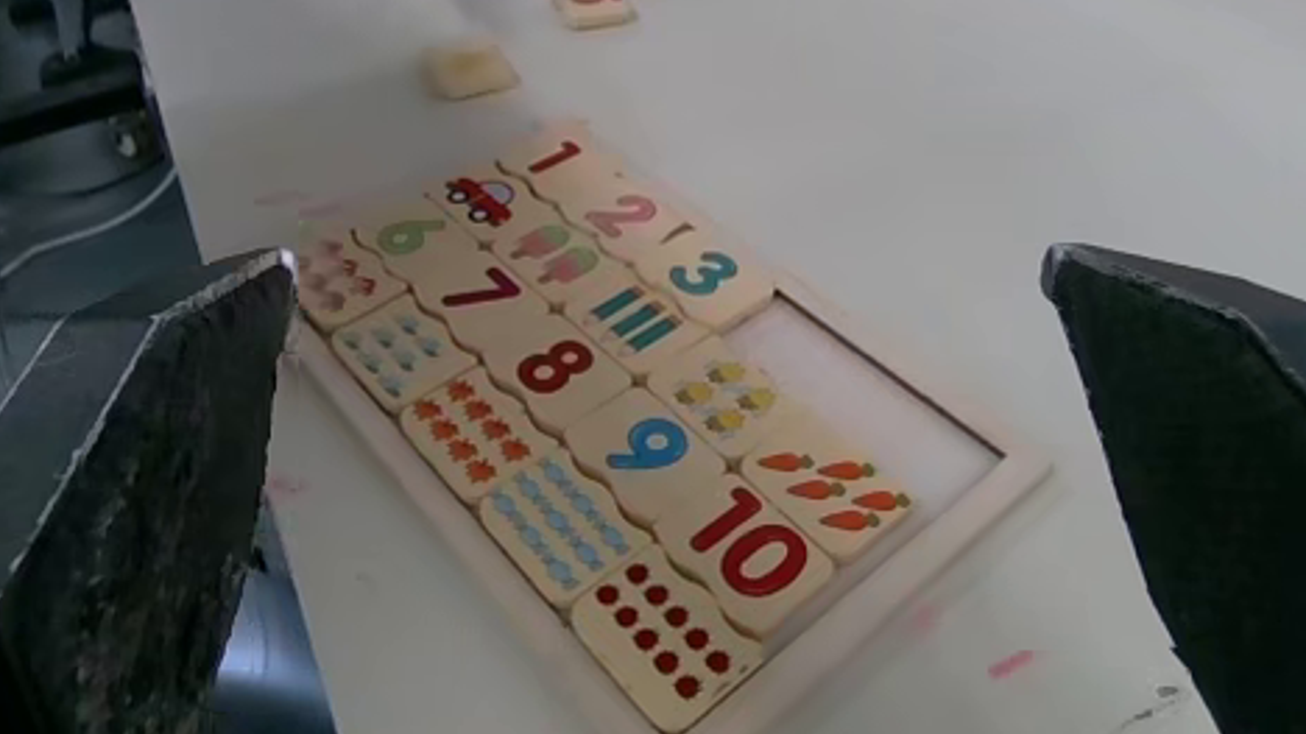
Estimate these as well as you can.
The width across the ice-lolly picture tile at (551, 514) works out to 3 centimetres.
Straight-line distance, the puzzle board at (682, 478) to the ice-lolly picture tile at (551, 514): 3 centimetres.
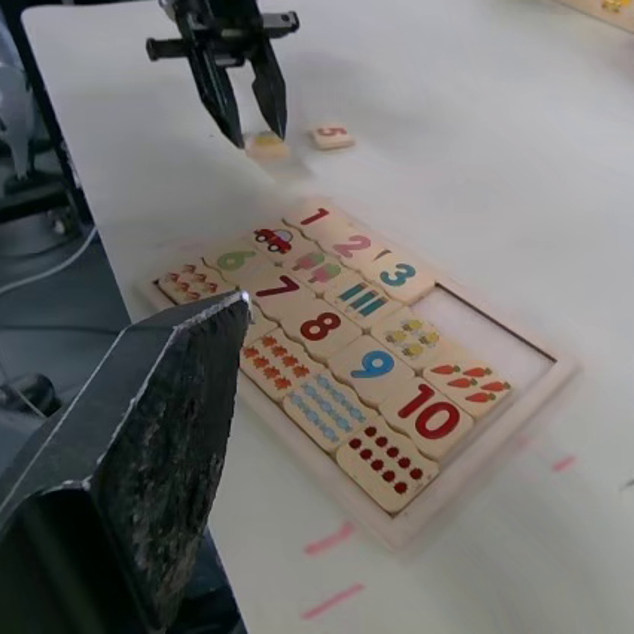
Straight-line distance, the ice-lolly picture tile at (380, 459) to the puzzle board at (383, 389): 3 centimetres.
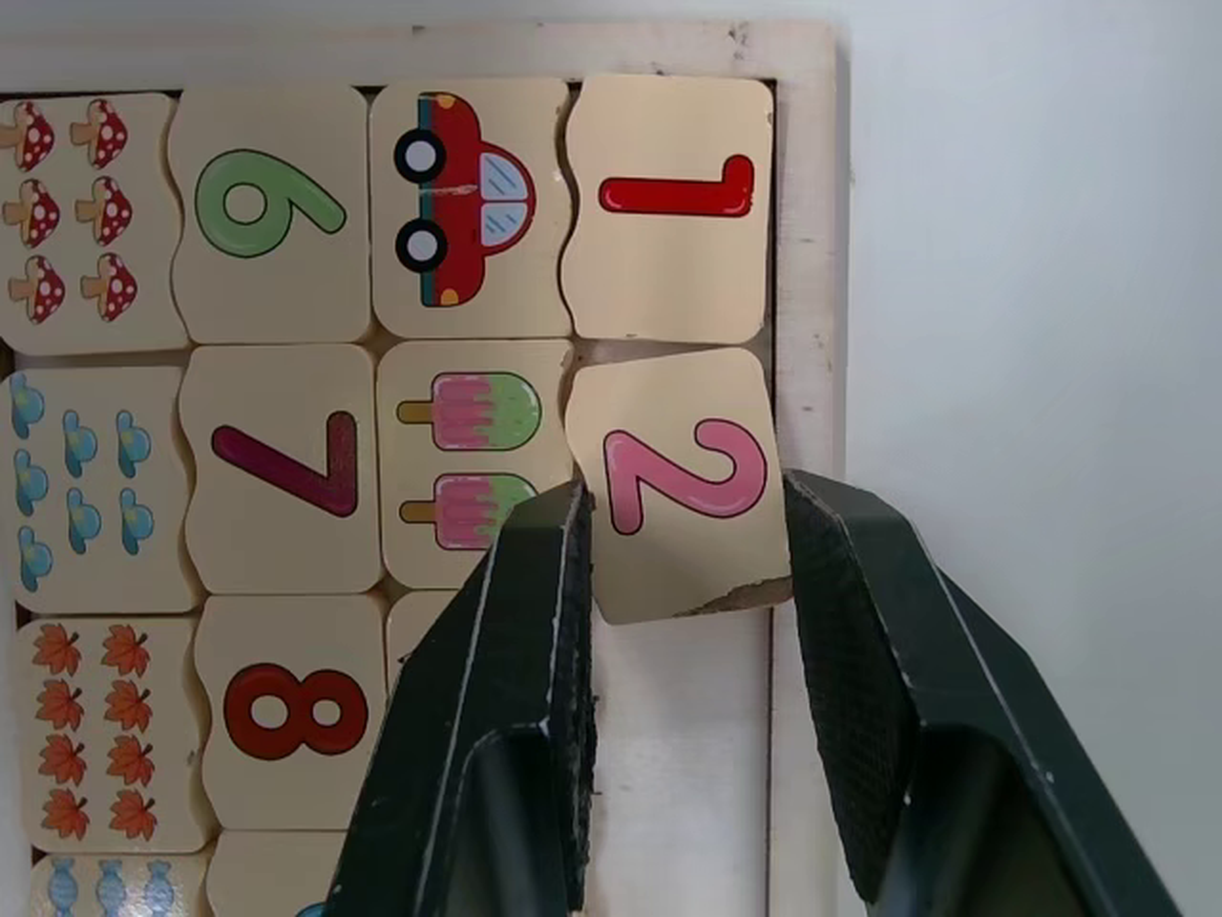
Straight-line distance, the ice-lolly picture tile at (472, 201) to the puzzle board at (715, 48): 4 centimetres.
